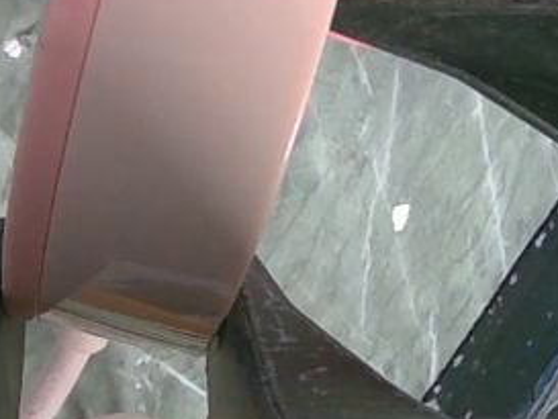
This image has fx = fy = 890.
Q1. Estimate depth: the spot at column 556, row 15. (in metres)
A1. 0.131

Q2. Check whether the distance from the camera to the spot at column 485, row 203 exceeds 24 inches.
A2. No.

